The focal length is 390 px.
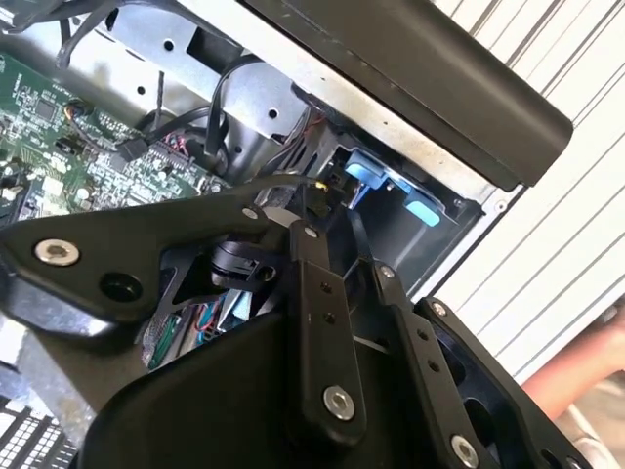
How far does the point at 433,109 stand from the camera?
142 millimetres

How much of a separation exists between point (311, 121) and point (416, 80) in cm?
8.1

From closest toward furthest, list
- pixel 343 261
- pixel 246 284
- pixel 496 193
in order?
pixel 246 284 → pixel 343 261 → pixel 496 193

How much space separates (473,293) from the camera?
37.9 centimetres

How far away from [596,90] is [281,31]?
0.975 ft

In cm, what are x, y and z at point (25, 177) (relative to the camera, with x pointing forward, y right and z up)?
(29.4, -21.9, 4.3)

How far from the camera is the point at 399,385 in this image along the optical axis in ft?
0.27

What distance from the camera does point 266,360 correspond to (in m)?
0.07

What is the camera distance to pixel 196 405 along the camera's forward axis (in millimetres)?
60

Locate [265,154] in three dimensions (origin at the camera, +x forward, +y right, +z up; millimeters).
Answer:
(310, -37, 63)

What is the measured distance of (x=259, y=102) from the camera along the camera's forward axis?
20.6cm

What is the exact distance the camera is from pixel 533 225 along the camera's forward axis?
35.1 cm

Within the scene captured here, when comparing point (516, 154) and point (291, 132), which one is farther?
point (291, 132)

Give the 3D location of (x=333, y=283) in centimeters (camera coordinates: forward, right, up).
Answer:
(9.5, 0.5, -1.2)

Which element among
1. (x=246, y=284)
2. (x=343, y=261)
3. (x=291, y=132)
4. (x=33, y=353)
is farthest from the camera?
(x=291, y=132)

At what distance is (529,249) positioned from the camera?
36.1 centimetres

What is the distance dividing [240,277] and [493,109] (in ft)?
0.37

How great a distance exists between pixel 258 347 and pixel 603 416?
2.410 feet

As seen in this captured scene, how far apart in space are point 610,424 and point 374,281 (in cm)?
69.2

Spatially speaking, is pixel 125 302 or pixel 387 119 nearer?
pixel 125 302

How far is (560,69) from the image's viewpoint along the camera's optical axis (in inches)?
11.74

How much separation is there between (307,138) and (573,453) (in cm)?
17.2

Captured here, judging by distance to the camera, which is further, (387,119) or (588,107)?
(588,107)
